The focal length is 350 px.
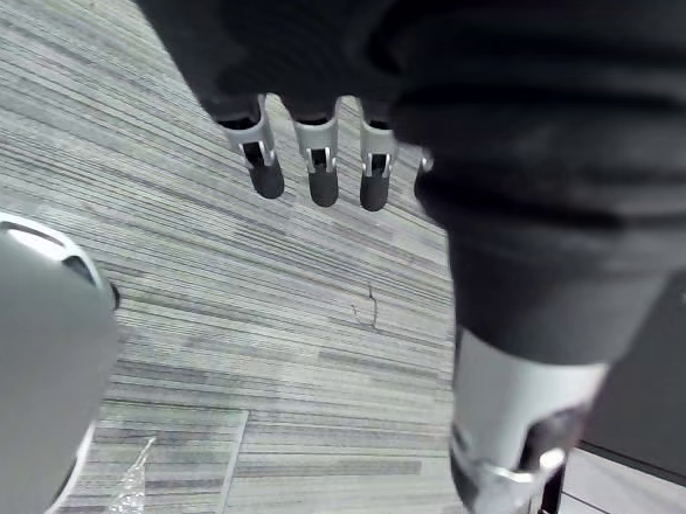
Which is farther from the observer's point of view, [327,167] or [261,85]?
[327,167]

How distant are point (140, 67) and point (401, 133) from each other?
593 millimetres

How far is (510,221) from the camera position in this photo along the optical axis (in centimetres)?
7.7

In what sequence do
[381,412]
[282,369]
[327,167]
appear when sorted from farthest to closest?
[381,412] → [282,369] → [327,167]

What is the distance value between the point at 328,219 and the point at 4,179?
1.468 feet

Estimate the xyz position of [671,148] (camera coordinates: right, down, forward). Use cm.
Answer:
(5.9, -1.9, 6.2)

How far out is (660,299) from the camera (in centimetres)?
61.3

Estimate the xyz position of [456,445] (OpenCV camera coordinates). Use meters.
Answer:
(0.041, 0.068, 0.126)

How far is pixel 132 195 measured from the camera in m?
0.507

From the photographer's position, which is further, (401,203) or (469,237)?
(401,203)

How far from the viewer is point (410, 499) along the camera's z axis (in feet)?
2.447

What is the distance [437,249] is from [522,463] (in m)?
0.713

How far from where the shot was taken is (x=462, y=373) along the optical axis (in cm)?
11.1

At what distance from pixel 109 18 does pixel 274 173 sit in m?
0.521

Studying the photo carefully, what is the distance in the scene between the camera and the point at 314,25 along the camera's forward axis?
2.26 inches

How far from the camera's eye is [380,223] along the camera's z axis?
71.8 centimetres

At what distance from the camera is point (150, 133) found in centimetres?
52.0

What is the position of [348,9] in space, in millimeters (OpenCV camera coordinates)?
(1, -37, 54)

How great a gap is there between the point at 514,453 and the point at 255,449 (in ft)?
1.876

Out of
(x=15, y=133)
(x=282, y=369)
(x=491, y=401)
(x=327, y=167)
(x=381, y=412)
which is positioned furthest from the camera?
(x=381, y=412)

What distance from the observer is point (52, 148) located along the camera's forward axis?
18.33 inches

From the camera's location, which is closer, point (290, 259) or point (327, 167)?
point (327, 167)

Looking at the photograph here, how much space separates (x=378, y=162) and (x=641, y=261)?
0.461 feet
